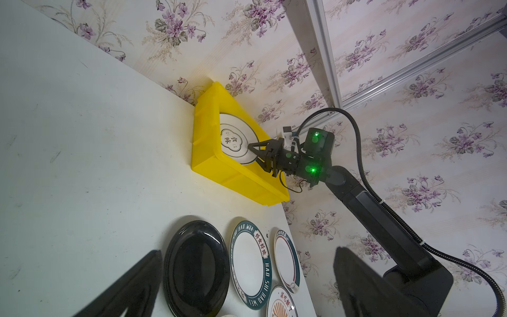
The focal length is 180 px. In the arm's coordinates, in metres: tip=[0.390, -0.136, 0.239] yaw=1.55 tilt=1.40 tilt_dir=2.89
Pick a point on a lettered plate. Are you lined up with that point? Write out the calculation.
Lettered plate: at (249, 254)
Where the gripper would land if lowered straight down: (72, 313)
Gap right in the image: about 0.306 m
Gap up in the image: about 0.142 m
Image right, in the arm's axes = (cos(yaw), sin(yaw)) = (cos(1.55), sin(1.55)) = (0.021, 1.000)
Image up, in the arm's axes = (-sin(yaw), cos(yaw)) = (-1.000, 0.021)
Move = gap right * image right + gap up * image up = 0.306 * (0.021, 1.000) + 0.142 * (-1.000, 0.021) = (-0.136, 0.309) m
Goal = tip + move = (0.390, -0.136) + (-0.136, 0.309) = (0.254, 0.173) m
Distance to move = sqrt((-0.136)^2 + 0.309^2) = 0.338 m
Lined up (within 0.02 m)? 0.338 >= 0.02, so no
